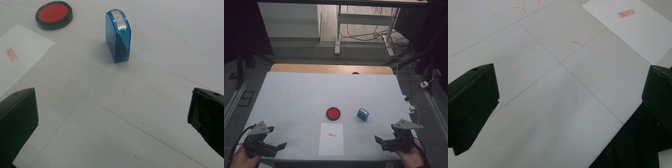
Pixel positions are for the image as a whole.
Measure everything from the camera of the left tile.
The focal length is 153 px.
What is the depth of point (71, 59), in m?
0.235
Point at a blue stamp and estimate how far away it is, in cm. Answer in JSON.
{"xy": [118, 34], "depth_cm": 18.1}
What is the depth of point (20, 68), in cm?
23.5
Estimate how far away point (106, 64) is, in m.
0.225
